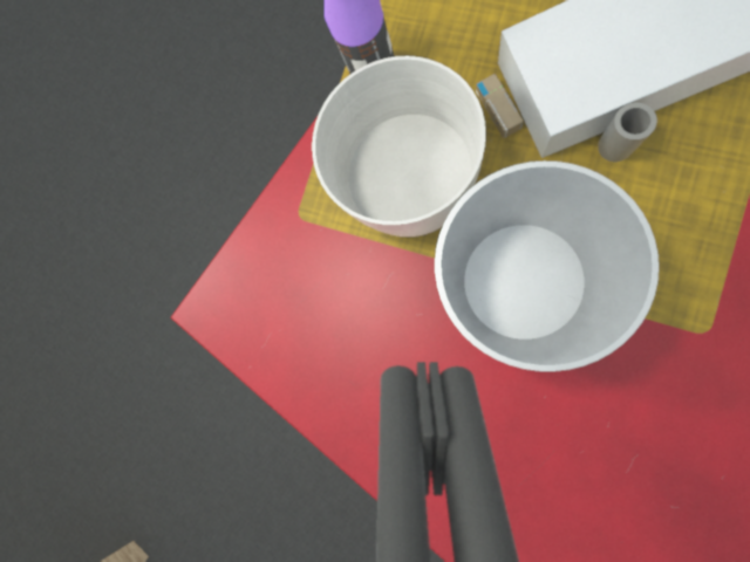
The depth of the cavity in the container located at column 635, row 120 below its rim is 0.043 meters.
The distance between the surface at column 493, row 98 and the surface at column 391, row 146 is 0.104 meters.
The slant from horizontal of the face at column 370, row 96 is 85°.
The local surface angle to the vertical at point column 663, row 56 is 90°.
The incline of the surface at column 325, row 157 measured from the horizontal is 87°.
